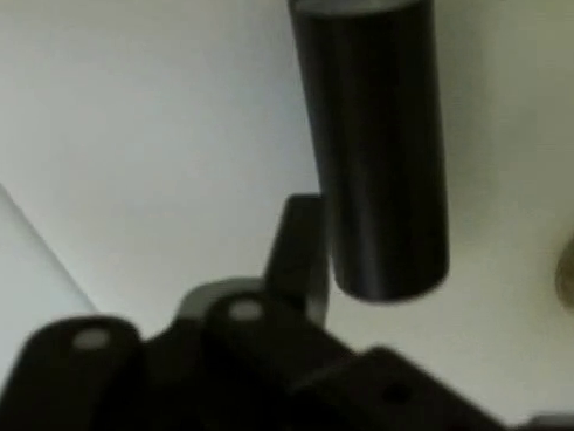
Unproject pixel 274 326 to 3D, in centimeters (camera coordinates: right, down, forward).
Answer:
(-0.1, 1.4, 11.4)

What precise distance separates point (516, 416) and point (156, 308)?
16.3cm

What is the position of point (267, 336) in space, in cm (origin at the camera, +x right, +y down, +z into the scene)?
(-0.2, 1.5, 11.2)

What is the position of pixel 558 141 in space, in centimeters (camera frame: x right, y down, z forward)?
(10.1, -2.7, 31.0)

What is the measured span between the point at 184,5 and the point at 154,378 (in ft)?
0.537

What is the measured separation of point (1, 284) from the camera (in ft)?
0.914

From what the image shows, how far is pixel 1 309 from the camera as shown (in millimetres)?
282

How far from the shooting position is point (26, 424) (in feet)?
0.324

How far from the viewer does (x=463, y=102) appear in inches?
11.51

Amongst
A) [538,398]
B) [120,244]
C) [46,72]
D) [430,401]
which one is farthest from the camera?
[538,398]

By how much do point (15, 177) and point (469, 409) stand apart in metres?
0.204

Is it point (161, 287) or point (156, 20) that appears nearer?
point (156, 20)

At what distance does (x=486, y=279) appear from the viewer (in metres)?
0.327

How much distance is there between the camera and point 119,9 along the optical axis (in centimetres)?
25.2

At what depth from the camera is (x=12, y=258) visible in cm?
27.6

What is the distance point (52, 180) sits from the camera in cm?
26.8

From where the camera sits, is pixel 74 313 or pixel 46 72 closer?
pixel 46 72

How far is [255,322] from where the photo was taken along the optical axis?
0.378 ft

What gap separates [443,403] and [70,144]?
0.196 metres

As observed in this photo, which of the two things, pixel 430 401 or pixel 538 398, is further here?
pixel 538 398

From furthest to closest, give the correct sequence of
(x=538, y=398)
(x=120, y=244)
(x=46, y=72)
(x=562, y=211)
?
(x=538, y=398), (x=562, y=211), (x=120, y=244), (x=46, y=72)

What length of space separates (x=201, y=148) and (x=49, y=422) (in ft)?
0.597

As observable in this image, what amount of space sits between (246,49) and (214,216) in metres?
0.056
